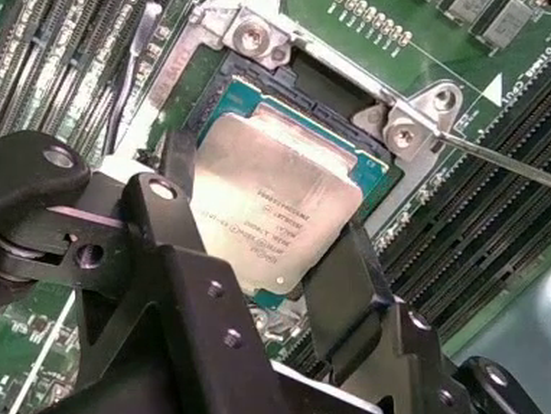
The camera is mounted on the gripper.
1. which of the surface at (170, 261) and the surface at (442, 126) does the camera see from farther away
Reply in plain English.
The farther one is the surface at (442, 126).
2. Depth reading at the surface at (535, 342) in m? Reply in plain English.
Close to 0.173 meters.
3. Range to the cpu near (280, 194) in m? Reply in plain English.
That's 0.145 meters.
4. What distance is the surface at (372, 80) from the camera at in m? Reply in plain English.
The surface at (372, 80) sits about 0.149 meters away.
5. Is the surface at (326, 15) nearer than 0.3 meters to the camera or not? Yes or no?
Yes
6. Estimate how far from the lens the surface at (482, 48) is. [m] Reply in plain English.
That's 0.149 meters.
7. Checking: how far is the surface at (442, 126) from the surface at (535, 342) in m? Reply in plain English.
Around 0.071 meters, point to point.
